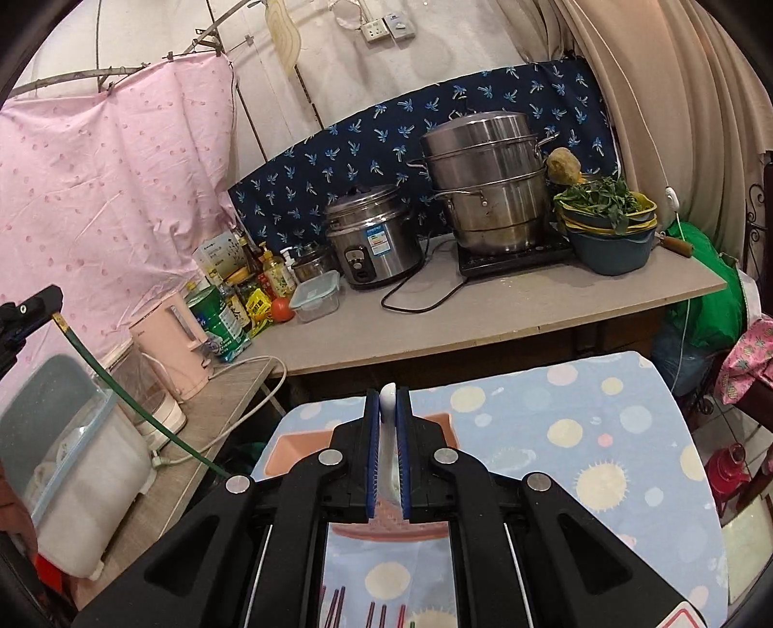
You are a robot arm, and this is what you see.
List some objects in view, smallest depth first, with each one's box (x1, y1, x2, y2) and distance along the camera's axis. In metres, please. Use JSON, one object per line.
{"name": "green leafy vegetable", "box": [554, 177, 642, 235], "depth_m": 0.400}
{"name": "pink electric kettle", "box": [129, 293, 214, 400], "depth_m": 0.588}
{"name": "black induction cooker", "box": [458, 228, 573, 279], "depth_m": 0.595}
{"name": "silver rice cooker", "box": [326, 185, 422, 289], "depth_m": 0.751}
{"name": "green can", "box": [186, 286, 251, 362], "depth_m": 0.770}
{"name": "clear plastic container", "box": [289, 270, 340, 323], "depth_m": 0.775}
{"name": "red tomato", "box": [271, 297, 295, 323], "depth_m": 0.870}

